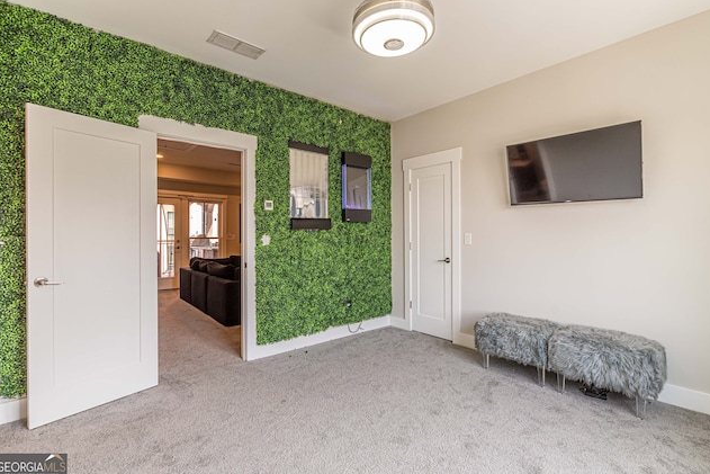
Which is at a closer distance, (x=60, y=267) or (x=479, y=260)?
(x=60, y=267)

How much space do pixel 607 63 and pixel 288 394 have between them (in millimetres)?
3926

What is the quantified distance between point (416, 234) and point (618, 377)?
2613 mm

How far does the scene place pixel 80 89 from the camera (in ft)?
8.39

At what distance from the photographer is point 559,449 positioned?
2060mm

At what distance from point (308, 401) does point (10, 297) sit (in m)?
2.23

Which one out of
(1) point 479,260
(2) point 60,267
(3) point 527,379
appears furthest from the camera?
(1) point 479,260

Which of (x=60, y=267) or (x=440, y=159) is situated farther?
(x=440, y=159)

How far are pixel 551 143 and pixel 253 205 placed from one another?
9.76ft

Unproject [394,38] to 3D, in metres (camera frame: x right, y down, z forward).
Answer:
(0.25, -1.25, 2.13)

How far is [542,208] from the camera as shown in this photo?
11.0 ft

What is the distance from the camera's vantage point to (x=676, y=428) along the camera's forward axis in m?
2.30

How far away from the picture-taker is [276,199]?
12.2 feet

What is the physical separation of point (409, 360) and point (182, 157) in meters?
5.74

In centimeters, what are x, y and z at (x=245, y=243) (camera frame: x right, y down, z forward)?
(-114, 7, 351)

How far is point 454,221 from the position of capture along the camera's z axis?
4.13 meters

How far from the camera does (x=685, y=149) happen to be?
8.43ft

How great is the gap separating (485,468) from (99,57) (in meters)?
3.92

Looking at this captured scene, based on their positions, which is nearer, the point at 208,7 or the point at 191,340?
the point at 208,7

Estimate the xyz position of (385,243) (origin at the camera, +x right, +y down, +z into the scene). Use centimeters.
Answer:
(44, 10, 489)

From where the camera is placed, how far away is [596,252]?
301 cm

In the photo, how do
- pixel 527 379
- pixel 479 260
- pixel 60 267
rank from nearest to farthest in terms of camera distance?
pixel 60 267
pixel 527 379
pixel 479 260

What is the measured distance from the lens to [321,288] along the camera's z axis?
4.11 m
